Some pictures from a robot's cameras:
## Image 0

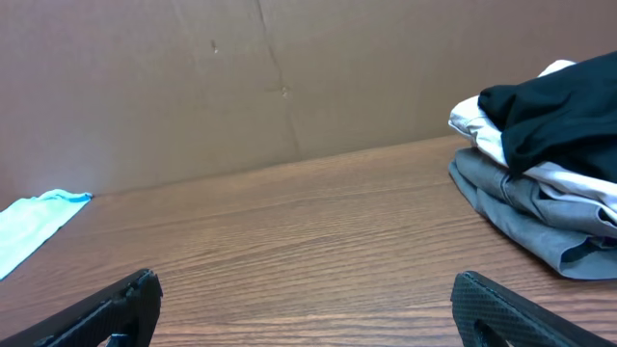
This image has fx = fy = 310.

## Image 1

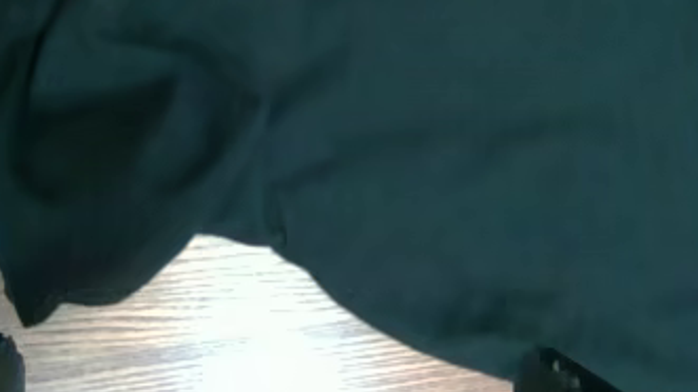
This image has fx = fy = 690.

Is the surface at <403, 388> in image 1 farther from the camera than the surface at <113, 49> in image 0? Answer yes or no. No.
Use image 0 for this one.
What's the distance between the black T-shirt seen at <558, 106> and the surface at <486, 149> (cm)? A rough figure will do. ~8 cm.
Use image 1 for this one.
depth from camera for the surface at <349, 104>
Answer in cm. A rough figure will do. ~32 cm.
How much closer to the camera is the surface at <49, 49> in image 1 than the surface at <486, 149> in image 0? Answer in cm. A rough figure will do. 10 cm.
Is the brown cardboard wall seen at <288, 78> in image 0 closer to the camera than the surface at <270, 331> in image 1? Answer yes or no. No.
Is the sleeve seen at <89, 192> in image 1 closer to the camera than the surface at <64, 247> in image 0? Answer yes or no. Yes.
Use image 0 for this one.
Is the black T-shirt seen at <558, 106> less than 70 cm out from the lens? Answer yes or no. Yes.
